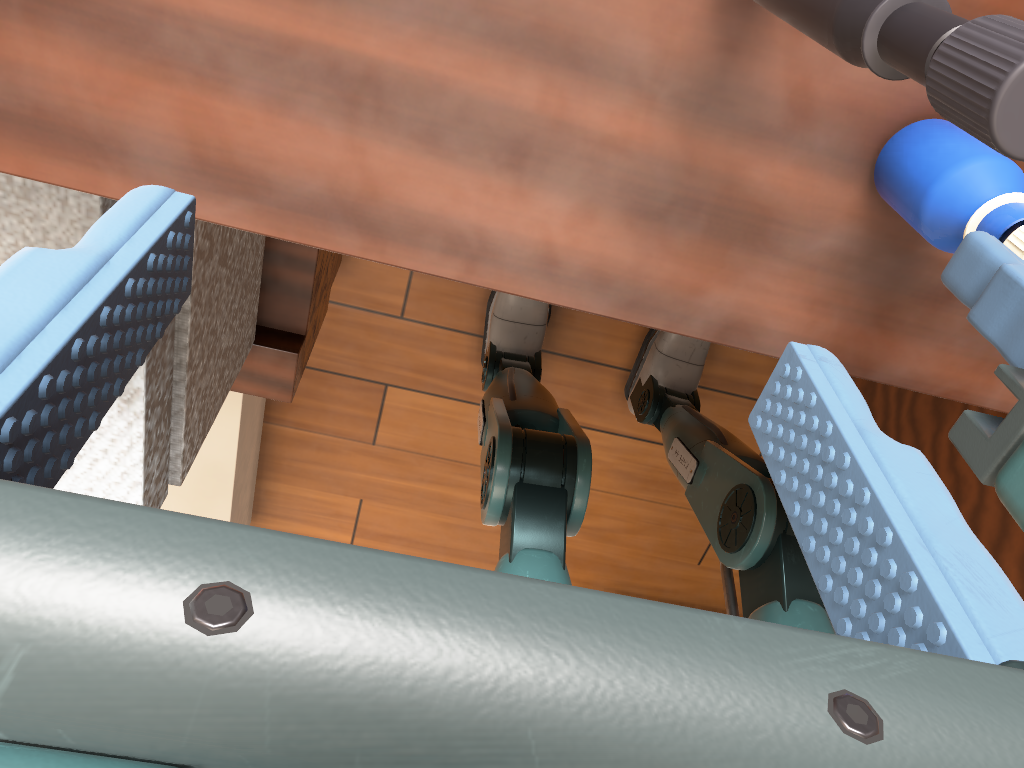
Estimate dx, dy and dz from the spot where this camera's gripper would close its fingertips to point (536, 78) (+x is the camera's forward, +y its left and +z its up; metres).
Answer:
(0.182, -0.013, 0.114)

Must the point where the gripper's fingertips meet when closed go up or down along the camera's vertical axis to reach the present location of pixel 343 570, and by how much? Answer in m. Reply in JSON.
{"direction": "down", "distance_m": 0.027}

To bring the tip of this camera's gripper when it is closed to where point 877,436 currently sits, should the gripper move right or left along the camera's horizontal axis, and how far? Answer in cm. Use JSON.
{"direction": "right", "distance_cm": 6.2}

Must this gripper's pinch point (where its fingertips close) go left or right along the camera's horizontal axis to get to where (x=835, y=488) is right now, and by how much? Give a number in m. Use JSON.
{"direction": "right", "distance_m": 0.055}

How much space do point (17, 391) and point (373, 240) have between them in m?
0.294

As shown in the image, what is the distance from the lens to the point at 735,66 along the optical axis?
0.332 meters

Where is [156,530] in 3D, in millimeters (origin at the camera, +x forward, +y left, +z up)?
(62, 27, -11)

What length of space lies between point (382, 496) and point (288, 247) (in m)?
0.703

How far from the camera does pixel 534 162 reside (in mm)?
354

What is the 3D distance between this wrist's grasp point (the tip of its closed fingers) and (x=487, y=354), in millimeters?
1056

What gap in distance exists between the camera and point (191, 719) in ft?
0.166

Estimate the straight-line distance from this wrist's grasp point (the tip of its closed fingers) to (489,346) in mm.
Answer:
1042

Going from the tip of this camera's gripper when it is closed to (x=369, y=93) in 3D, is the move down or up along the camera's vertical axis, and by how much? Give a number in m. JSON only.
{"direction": "up", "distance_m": 0.109}

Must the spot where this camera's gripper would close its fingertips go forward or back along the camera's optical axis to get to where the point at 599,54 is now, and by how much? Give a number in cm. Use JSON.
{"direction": "forward", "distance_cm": 17.7}

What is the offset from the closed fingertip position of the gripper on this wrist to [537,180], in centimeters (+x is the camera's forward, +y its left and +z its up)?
(20.7, -1.4, 7.8)

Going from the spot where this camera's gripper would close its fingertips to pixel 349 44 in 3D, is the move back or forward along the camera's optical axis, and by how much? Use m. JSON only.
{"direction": "forward", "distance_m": 0.175}

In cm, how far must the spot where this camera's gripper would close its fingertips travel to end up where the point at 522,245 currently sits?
23.0

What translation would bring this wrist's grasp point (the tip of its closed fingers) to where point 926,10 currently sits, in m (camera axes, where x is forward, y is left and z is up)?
(0.020, -0.091, 0.067)

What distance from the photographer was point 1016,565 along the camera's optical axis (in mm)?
782

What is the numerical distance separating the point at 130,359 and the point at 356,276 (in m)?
1.125
